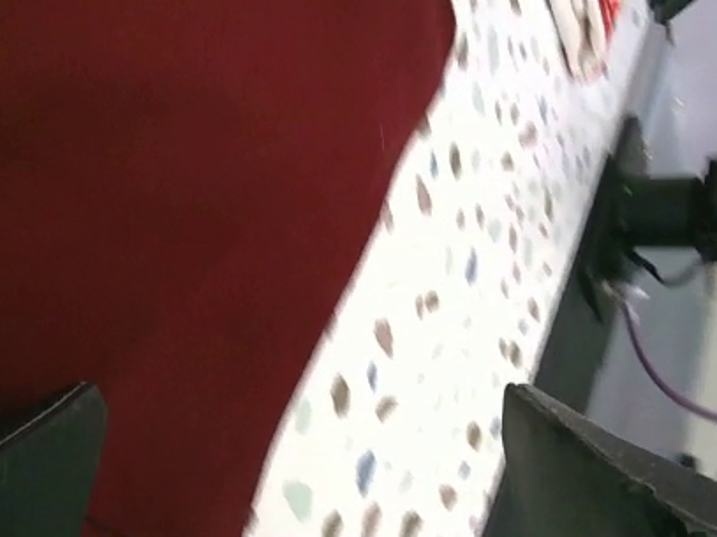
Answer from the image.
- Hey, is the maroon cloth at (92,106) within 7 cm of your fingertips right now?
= Nope
